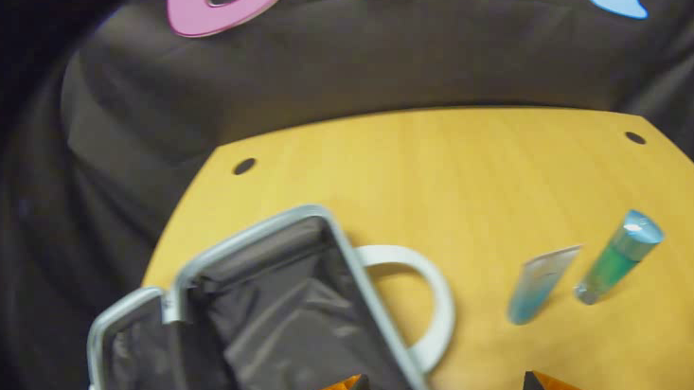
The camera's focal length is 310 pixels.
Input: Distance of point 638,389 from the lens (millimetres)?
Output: 132
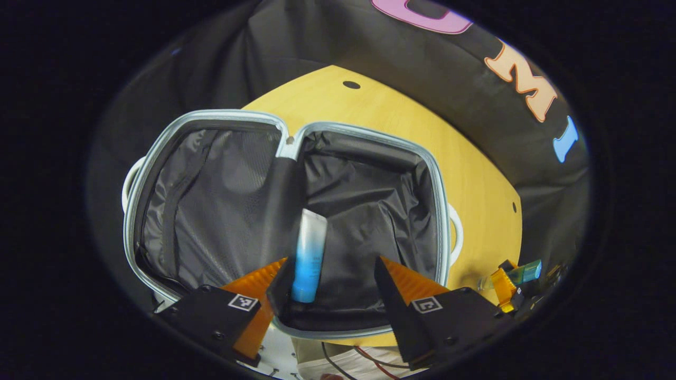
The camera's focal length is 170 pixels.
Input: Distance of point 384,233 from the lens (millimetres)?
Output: 244
